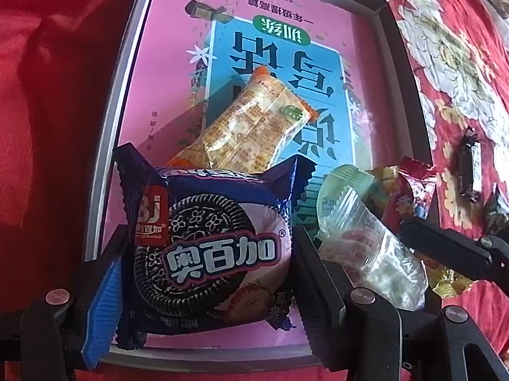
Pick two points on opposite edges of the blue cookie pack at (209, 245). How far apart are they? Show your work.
Physical size ~ 5.0 cm
Edges: (130, 246), (291, 244)
Size in the image = sqrt((291 - 130)**2 + (246 - 244)**2) = 161 px
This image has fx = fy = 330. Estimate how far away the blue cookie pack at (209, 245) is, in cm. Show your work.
Depth = focal length * physical size / size in the image = 330 * 5.0 / 161 = 10.2 cm
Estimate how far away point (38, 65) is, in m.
0.19
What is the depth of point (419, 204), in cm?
14.9
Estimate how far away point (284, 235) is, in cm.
9.9
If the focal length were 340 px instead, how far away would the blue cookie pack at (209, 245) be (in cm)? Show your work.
Depth = focal length * physical size / size in the image = 340 * 5.0 / 161 = 10.6 cm
